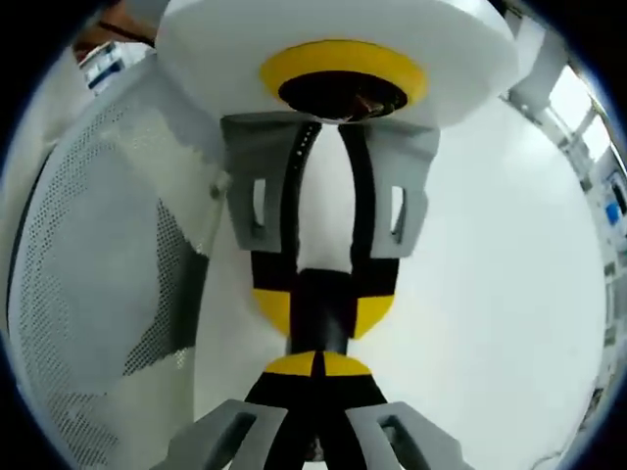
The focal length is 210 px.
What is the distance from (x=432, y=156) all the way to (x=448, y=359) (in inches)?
6.92

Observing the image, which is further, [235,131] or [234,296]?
[234,296]

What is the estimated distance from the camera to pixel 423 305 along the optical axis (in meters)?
0.16

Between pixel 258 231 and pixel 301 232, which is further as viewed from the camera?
pixel 301 232

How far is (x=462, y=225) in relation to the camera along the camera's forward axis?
18.2 cm

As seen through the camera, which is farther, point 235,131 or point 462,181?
point 462,181

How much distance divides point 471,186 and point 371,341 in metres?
0.22

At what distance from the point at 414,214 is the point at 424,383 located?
0.506 ft

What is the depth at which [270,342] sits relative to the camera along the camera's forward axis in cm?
14.9

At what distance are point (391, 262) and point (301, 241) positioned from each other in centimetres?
9.1

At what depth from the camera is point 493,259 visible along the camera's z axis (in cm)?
17.0

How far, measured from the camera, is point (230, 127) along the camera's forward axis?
69 mm

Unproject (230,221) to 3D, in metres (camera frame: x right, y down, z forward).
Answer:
(-0.077, -0.025, 0.177)

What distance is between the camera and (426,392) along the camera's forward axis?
5.32 inches

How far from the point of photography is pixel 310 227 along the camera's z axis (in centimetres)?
18.0

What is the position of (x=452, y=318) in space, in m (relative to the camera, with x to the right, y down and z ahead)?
(0.128, 0.065, 0.155)

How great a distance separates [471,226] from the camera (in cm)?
18.2
